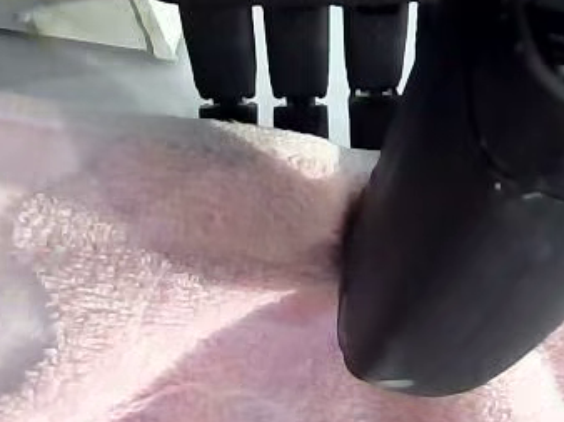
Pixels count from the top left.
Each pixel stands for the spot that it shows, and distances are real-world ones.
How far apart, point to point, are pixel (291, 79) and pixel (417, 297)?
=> 73 millimetres
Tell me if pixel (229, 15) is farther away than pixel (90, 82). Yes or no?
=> No
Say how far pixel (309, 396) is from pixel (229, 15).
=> 79 millimetres
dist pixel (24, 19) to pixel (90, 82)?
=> 40 millimetres
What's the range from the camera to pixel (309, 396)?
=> 94 millimetres
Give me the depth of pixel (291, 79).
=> 124 millimetres
